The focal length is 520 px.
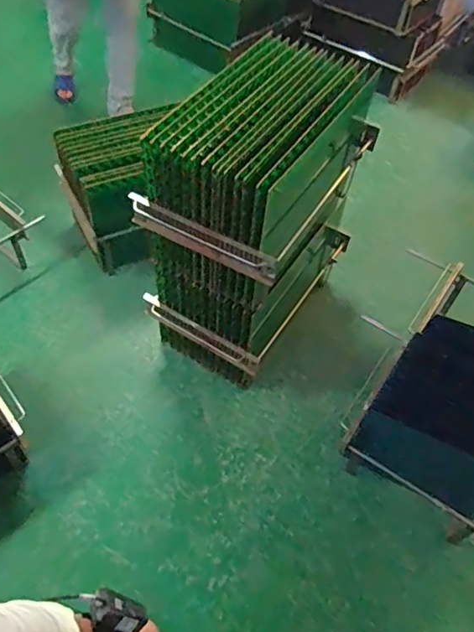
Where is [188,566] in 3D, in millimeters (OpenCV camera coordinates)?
(-132, 679, 1389)

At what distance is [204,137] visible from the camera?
1.16 meters

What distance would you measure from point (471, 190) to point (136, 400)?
6.314 feet

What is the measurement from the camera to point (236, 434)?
160.8 centimetres

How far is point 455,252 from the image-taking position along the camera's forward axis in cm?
238.8

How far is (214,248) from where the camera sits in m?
1.26

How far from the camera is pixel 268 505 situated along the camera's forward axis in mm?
1493

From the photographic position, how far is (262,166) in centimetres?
112.3

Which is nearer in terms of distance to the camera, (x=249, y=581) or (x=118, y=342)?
(x=249, y=581)

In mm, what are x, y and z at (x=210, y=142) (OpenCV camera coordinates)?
(-58, -382, 1149)

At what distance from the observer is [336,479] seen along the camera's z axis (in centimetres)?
157.2

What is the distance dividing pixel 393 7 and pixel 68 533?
2630mm

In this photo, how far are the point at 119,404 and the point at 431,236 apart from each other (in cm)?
164.1

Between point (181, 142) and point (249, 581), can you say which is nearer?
point (181, 142)

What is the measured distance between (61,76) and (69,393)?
1743 mm

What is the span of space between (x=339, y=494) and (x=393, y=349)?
1.555 feet

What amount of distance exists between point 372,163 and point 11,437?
83.84 inches

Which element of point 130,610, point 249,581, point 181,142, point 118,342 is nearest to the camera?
point 130,610

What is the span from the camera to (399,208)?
2.50 m

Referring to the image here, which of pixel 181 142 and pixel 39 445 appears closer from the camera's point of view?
pixel 181 142

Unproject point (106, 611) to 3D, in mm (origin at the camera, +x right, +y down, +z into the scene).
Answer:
(-132, 299, 516)

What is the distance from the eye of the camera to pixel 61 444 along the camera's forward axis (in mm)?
1539

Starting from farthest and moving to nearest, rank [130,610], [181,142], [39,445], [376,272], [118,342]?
[376,272] → [118,342] → [39,445] → [181,142] → [130,610]
